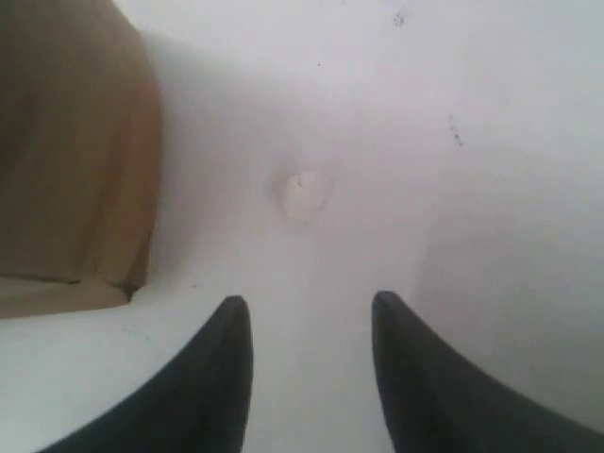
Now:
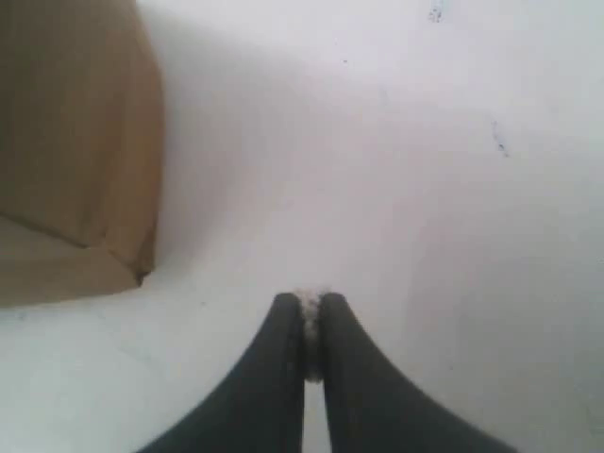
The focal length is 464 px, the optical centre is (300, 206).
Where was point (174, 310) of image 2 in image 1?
[172, 306]
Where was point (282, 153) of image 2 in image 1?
[262, 158]
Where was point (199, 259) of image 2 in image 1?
[192, 259]
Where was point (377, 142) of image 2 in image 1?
[349, 144]
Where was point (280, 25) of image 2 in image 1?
[255, 37]
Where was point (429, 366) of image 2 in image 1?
hidden
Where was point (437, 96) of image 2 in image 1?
[402, 98]
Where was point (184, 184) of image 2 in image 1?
[174, 191]
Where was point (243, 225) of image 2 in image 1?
[230, 226]
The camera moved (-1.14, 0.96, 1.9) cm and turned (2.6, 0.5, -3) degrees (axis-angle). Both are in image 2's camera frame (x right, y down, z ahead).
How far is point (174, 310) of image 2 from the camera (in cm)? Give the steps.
Same point in image 1: (172, 306)
Lens distortion: small
With the camera's turn undone = (172, 306) rotated by (-2.6, -0.5, 3) degrees = (161, 321)
Shift in x = 161 - 174 = -13 px
Pixels from centre = 161 - 300 = -139 px
Depth = (focal length × move right - pixels from centre × move ahead) / shift = (464 × (-1.14) - (-139) × 1.9) / (-13) = (-528.96 - (-264.1)) / (-13) = -264.86 / (-13) = 20.4 cm
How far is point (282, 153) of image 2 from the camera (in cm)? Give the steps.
Same point in image 1: (262, 158)
Lens distortion: small
With the camera's turn undone = (262, 158) rotated by (-2.6, -0.5, 3) degrees = (260, 177)
Shift in y = 177 - 153 = 24 px
Pixels from centre = 177 - 206 = -29 px
Depth = (focal length × move down - pixels from centre × move ahead) / shift = (464 × 0.96 - (-29) × 1.9) / 24 = (445.44 - (-55.1)) / 24 = 500.54 / 24 = 20.9 cm
